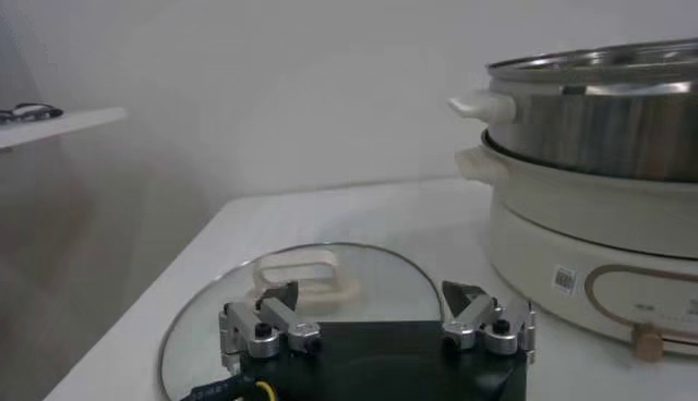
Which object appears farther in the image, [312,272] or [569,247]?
[312,272]

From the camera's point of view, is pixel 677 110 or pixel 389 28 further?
pixel 389 28

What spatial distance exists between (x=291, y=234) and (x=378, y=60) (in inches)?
13.52

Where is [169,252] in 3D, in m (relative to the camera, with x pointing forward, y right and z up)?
(0.804, -0.413, -0.109)

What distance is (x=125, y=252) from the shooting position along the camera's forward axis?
808 mm

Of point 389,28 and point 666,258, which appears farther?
point 389,28

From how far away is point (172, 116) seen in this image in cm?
68.8

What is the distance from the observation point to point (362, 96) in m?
0.661

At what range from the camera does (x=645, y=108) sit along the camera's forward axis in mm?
221

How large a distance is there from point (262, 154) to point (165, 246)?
0.322 metres

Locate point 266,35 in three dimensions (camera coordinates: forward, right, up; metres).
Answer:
(0.628, -0.151, 0.297)

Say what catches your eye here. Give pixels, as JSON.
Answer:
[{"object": "cream handle", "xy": [303, 276]}]

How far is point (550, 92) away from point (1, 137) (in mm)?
558

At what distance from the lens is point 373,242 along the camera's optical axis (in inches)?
19.81

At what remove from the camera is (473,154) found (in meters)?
0.375

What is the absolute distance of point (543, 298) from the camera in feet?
1.062

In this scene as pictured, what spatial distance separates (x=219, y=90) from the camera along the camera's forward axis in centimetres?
66.7

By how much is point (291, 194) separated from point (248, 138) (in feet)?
0.451
